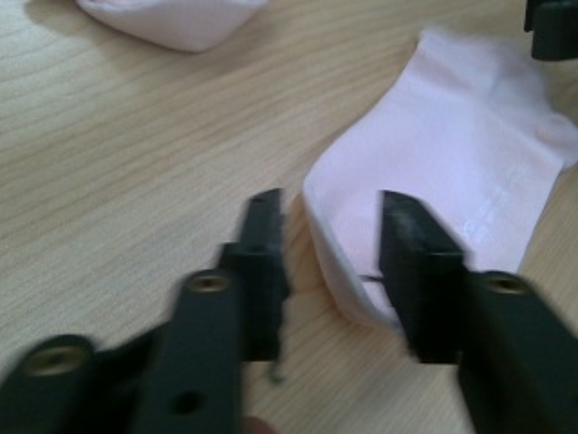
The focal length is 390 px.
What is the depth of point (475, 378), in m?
0.069
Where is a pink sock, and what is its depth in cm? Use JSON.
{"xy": [463, 143], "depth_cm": 16.9}
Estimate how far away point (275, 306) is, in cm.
7.7
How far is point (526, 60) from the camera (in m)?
0.225
